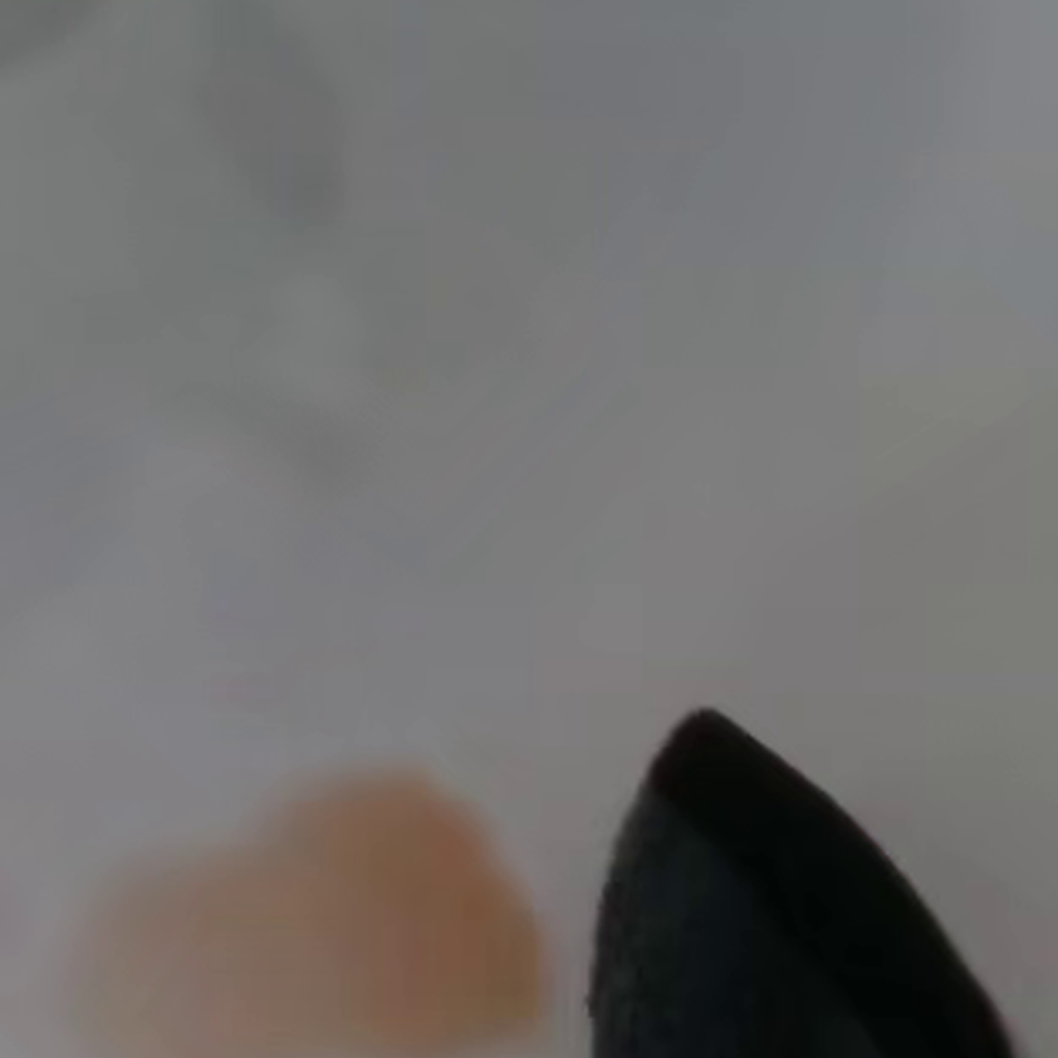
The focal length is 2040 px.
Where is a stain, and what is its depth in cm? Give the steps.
Location: (312, 941)
Edge pixels: (92, 958), (529, 908)
Apparent size = sqrt((529 - 92)^2 + (958 - 908)^2) = 440 px
Real size ≈ 5.2 cm
Depth = focal length * real size / apparent size = 2040 * 5.2 / 440 = 24.1 cm
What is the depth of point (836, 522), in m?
0.261
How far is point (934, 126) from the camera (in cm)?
28.7
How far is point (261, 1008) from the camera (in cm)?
24.0
